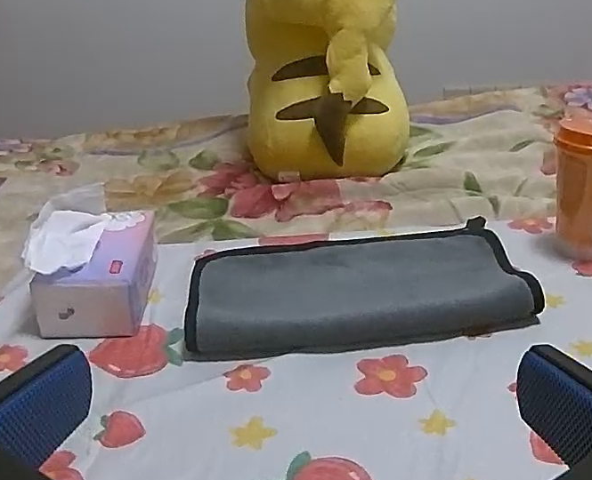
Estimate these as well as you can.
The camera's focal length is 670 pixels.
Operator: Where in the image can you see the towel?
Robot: (357, 295)
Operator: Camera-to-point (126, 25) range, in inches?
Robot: 69.6 in
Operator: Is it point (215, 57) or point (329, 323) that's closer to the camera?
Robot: Point (329, 323)
